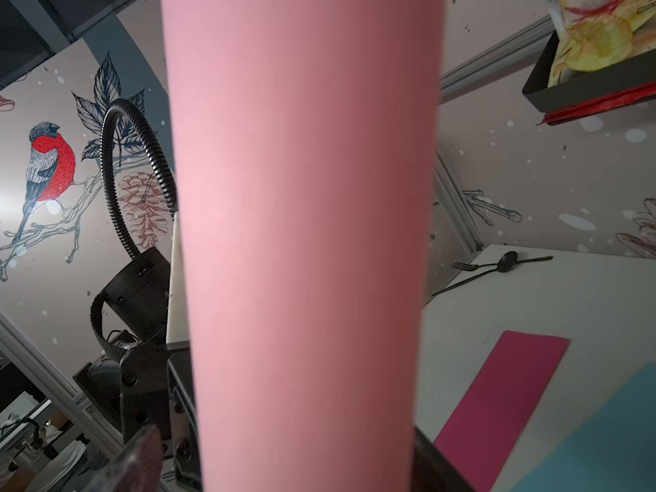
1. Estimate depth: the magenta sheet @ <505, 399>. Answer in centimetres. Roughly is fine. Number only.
59
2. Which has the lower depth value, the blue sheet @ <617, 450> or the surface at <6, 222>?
blue sheet @ <617, 450>
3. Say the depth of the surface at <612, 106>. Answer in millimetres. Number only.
450
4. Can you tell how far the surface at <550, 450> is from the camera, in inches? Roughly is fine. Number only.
20
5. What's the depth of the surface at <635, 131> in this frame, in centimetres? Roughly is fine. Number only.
61
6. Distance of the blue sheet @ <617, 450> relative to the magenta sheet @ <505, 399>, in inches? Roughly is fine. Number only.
6
